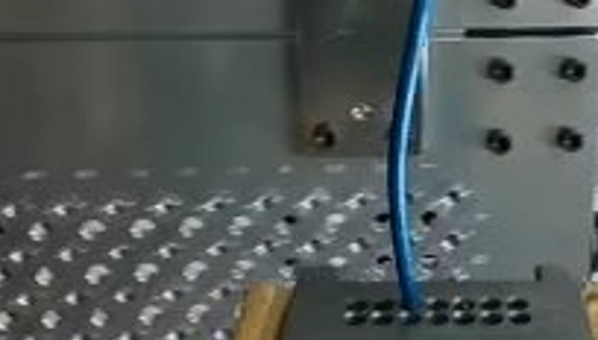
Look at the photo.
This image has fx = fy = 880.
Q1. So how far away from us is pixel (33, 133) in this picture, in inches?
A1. About 14.6 inches.

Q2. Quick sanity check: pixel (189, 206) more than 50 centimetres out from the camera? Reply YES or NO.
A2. NO.

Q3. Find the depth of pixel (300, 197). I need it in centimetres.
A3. About 37.3 centimetres.

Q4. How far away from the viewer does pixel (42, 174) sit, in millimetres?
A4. About 376 millimetres.

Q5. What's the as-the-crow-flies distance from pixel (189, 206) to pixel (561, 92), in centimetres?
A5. About 16.1 centimetres.

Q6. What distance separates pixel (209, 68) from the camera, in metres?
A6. About 0.359 metres.

